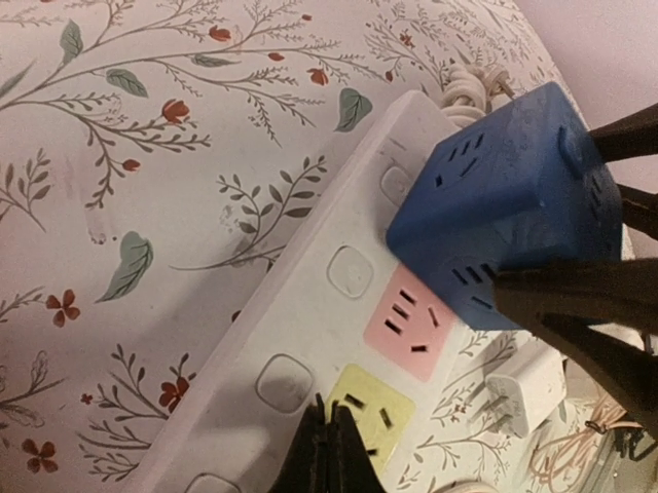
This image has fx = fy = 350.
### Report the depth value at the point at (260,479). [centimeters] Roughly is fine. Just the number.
8

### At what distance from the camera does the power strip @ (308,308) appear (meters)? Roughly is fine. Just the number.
0.10

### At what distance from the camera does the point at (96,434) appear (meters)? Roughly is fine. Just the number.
0.09

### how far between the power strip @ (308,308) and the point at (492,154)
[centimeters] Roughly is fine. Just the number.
7

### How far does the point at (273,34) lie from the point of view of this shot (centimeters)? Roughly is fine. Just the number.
16

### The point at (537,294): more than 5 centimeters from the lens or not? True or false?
True

